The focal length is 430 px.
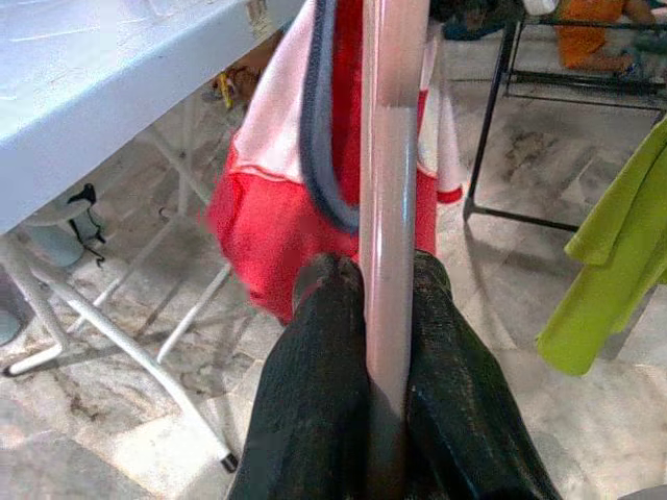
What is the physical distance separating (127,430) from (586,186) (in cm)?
129.0

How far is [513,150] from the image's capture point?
52.02 inches

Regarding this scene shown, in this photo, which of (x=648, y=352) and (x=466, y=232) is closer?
(x=648, y=352)

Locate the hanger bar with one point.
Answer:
(388, 207)

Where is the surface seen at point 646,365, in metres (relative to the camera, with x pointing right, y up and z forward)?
(0.607, -0.228, 0.822)

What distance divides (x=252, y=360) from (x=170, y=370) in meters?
0.177

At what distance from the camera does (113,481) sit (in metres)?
0.764

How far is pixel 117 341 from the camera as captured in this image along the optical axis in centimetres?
71.9

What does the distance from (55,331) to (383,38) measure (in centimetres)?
87.2

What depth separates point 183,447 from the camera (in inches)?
31.28

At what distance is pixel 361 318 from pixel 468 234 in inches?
42.17

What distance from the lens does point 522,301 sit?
0.943 metres

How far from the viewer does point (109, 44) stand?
1.028ft

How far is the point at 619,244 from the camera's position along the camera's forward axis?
1.641ft

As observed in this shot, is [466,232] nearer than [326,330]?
No

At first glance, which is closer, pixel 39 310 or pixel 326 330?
pixel 326 330

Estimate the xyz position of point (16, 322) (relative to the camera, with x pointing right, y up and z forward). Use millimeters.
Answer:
(-752, -173, 989)

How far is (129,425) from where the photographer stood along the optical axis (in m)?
0.828
